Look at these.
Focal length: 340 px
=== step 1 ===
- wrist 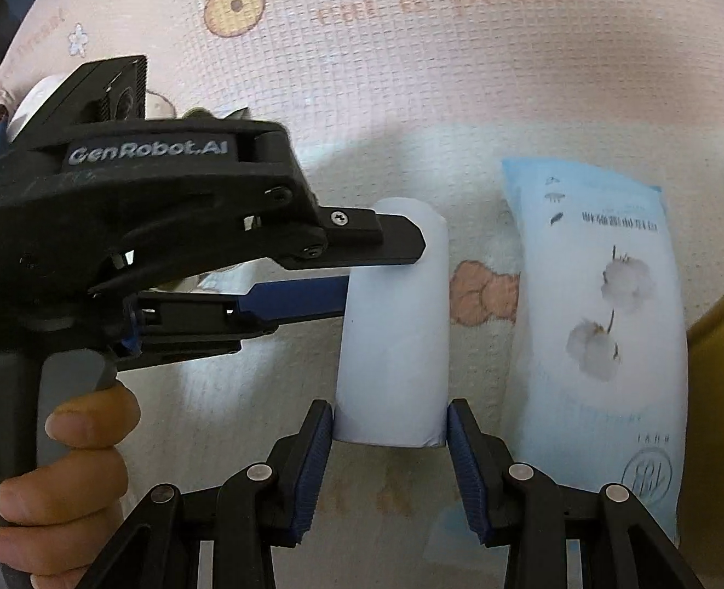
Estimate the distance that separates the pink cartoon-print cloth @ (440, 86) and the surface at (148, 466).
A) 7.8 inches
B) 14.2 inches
B
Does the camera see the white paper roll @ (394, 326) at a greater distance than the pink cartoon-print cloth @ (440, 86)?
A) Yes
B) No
B
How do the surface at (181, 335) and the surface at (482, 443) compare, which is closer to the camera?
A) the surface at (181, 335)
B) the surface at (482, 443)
B
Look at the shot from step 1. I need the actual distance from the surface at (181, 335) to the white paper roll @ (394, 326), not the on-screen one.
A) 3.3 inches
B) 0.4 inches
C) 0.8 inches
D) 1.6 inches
A
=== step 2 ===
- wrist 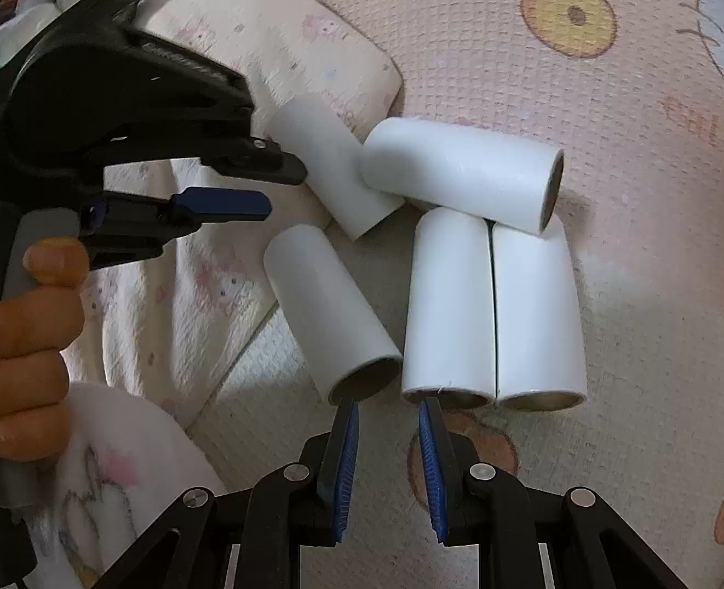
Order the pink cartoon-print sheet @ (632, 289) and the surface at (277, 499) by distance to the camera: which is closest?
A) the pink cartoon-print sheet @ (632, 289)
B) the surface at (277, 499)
B
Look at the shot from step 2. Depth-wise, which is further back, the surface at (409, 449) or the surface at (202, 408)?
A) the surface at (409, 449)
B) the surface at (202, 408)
B
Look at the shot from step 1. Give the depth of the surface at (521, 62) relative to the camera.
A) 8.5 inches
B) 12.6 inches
A
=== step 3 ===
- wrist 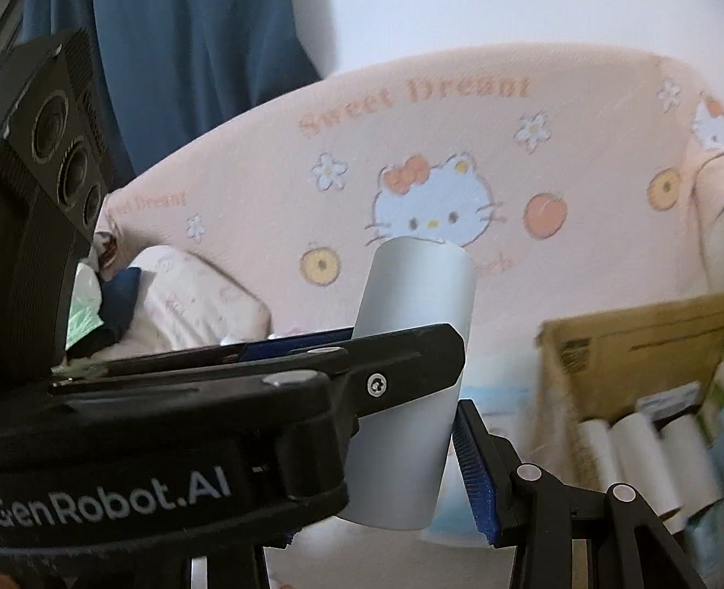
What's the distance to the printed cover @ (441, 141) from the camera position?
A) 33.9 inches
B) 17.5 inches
B
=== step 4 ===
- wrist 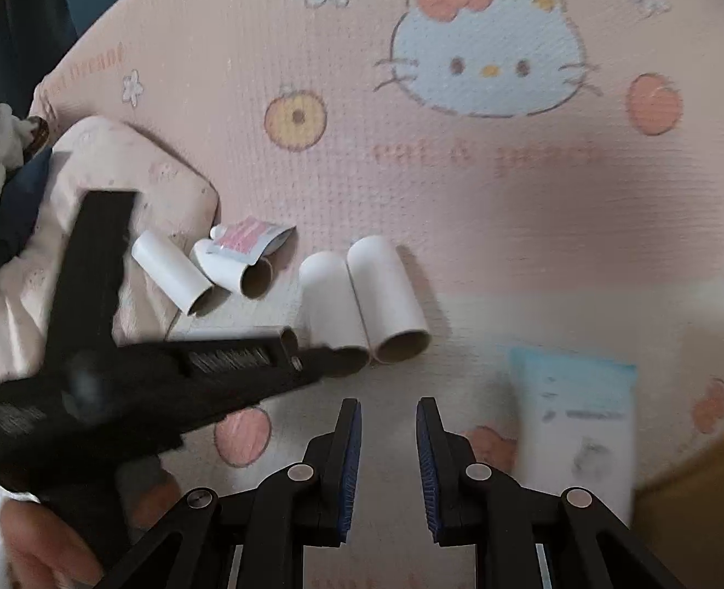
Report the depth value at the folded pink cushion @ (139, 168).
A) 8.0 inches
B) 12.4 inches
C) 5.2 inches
B
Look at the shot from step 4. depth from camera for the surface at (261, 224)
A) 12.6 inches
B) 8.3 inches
A
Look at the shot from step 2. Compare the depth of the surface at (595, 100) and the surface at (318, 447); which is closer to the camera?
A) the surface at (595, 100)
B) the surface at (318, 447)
B
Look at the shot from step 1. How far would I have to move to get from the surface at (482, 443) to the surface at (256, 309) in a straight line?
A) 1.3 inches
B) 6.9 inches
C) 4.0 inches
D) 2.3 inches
C
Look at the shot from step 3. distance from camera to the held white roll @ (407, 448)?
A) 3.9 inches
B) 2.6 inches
A
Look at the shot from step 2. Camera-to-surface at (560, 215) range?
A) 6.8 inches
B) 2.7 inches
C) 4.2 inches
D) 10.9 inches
A
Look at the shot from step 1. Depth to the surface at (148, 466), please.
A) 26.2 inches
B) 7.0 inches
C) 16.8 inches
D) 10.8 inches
B
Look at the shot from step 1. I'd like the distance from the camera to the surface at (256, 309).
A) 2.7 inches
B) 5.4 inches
B
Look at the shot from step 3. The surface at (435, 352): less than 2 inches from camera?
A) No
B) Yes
A
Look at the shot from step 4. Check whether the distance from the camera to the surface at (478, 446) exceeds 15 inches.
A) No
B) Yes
A
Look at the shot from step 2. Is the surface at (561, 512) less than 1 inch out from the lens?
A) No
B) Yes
A
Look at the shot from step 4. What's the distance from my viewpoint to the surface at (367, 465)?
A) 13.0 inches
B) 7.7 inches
B
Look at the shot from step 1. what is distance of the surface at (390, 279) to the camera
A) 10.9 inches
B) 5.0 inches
B
